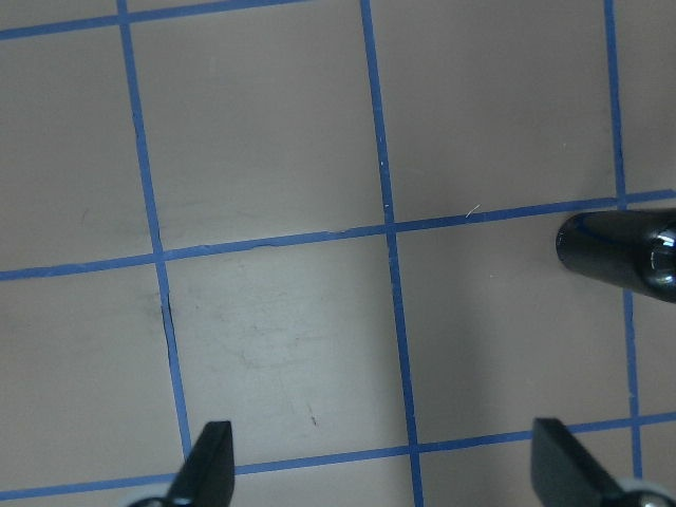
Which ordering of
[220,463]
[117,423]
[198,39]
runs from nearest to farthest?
[220,463] → [198,39] → [117,423]

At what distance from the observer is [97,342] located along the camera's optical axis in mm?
512

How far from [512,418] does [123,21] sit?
22.59 inches

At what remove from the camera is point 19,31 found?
0.48 meters

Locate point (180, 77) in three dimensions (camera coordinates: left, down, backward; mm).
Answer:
(163, -176, -490)

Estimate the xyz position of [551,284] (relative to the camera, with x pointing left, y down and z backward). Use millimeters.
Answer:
(-219, 34, -513)

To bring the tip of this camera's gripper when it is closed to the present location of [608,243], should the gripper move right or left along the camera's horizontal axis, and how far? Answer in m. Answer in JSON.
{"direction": "right", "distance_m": 0.209}

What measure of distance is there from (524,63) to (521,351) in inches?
11.67

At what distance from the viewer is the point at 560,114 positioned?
1.633ft

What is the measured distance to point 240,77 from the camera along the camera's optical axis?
1.610 ft

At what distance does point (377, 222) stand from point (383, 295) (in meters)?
0.08

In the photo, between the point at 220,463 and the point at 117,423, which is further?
the point at 117,423

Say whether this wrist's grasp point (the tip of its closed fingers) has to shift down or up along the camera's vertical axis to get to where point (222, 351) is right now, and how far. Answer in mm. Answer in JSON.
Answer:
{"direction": "down", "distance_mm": 45}

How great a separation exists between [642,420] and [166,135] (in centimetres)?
58.6

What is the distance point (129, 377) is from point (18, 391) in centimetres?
12.0

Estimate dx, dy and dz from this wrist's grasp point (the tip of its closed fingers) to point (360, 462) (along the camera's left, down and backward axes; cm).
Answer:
(-0.8, 16.7, -36.6)

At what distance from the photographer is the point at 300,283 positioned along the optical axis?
1.671 ft

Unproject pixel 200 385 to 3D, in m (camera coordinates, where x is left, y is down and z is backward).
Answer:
(0.151, 0.140, -0.517)

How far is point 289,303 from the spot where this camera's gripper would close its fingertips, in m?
0.36

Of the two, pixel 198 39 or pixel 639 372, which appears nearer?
pixel 198 39

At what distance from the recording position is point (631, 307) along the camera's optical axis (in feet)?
1.69

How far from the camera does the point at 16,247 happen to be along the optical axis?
19.80 inches

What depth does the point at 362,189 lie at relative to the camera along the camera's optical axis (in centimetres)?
50.2

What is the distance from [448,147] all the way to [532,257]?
145 millimetres

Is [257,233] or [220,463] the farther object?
[257,233]

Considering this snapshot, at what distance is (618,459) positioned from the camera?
52.8 centimetres

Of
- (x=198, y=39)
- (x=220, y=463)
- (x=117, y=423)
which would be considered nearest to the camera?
(x=220, y=463)
